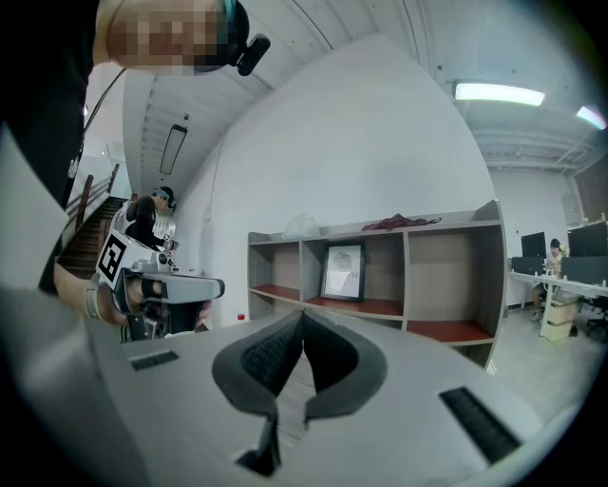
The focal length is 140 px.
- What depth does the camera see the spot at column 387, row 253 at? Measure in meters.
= 0.432
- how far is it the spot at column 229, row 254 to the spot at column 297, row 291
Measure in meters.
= 0.720
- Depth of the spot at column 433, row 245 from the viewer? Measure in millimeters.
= 344
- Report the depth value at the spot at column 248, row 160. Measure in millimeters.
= 1002
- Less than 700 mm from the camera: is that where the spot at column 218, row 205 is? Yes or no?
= no
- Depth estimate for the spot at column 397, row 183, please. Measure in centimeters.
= 42.2
